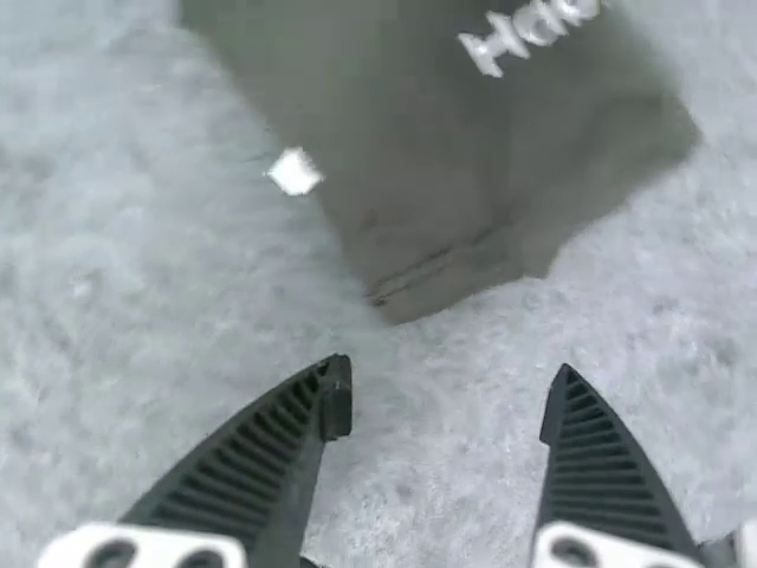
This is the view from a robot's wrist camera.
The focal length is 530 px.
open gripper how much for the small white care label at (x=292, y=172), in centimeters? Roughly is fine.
2 centimeters

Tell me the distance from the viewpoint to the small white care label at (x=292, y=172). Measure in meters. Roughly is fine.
0.21 meters

